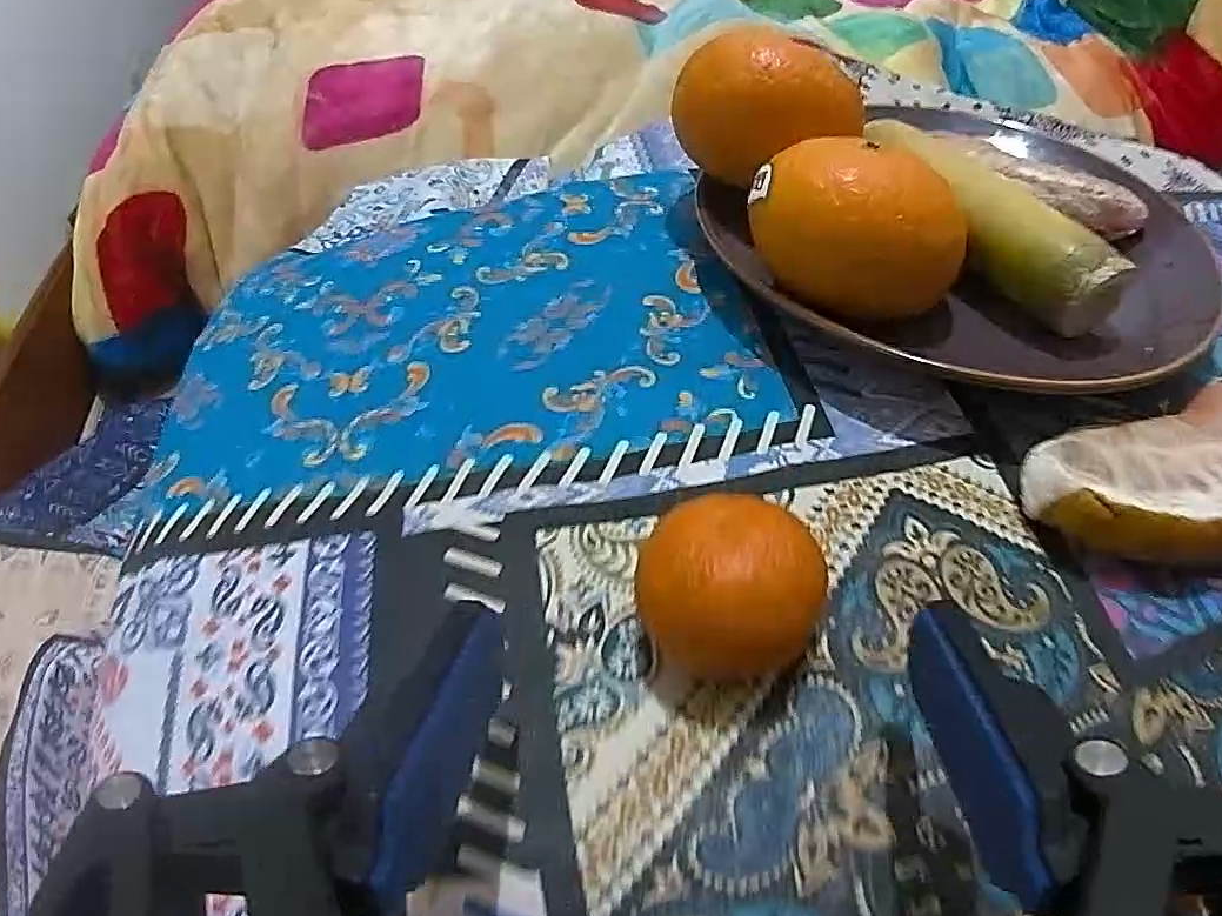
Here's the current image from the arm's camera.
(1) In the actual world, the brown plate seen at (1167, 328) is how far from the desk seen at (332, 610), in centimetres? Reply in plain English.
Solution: As the crow flies, the brown plate to the desk is 25.3 centimeters.
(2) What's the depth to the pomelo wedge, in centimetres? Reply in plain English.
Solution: The camera sees the pomelo wedge at a depth of 15.2 centimeters.
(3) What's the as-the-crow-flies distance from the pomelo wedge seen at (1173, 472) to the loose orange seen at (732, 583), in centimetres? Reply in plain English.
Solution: The 3D distance between the pomelo wedge and the loose orange comes to 11.4 centimeters.
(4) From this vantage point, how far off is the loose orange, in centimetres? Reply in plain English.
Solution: The estimated depth of the loose orange from the camera is 12.5 centimeters.
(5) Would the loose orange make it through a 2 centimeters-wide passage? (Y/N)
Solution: N
